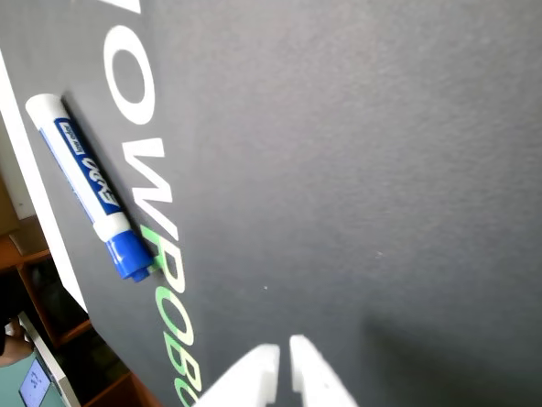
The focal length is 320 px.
Question: Estimate how far from the lens pixel 304,157 is.
Answer: Close to 8.8 centimetres.

Question: Give me the depth of pixel 352,279.
Answer: That's 9.2 centimetres.

Question: how far is it pixel 482,280 to pixel 304,157
Answer: It comes to 5.1 centimetres.

Question: I want to know how far pixel 482,280 is from the camera.
Answer: 6.9 centimetres or so.

Question: Which has the larger depth value, pixel 349,35 or pixel 243,235?
Answer: I'd go with pixel 243,235.

